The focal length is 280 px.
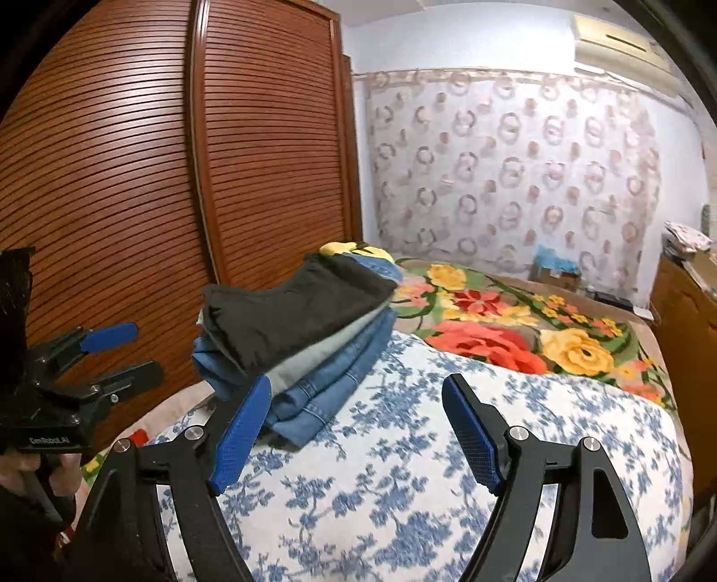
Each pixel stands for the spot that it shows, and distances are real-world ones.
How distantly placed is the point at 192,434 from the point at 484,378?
371 millimetres

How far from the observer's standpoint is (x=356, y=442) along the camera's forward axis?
0.965 feet

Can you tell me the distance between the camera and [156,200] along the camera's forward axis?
548mm

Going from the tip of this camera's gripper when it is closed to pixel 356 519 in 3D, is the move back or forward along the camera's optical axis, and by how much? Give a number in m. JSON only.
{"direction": "forward", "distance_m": 0.082}

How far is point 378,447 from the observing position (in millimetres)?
287

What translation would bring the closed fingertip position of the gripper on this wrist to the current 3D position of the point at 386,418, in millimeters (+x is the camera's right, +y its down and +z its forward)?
(32, 93, 193)

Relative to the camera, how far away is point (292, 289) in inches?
15.71

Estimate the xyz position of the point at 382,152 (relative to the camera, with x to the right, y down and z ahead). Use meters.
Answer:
(0.188, -1.169, 1.940)

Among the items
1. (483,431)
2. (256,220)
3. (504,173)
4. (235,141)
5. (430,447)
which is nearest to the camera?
(483,431)

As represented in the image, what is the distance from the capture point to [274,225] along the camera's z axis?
0.922 metres

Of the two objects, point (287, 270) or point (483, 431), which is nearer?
point (483, 431)

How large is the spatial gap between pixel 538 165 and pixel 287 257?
1623 mm

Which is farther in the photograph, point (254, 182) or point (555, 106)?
point (555, 106)

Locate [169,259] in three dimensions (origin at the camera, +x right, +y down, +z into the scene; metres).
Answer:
(-0.491, -0.128, 0.629)

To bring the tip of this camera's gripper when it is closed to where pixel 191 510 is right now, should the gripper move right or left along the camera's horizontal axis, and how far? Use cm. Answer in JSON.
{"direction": "left", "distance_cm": 4.1}

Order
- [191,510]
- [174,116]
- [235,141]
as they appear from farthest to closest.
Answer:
[235,141] → [174,116] → [191,510]

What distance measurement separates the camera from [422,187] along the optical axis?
191.4 centimetres

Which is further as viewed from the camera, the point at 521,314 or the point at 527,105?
the point at 527,105

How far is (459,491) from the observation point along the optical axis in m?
0.226

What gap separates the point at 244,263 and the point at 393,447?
745 millimetres

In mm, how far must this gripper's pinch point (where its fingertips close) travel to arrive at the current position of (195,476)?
84

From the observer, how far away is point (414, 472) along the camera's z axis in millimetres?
253

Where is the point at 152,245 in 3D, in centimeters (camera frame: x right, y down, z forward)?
(-51.4, -15.9, 57.6)

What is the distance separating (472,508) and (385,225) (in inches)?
86.20

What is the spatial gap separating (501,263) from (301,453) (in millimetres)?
1925

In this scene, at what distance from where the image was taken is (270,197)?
87.4 centimetres

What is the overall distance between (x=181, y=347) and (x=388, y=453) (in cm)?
69.3
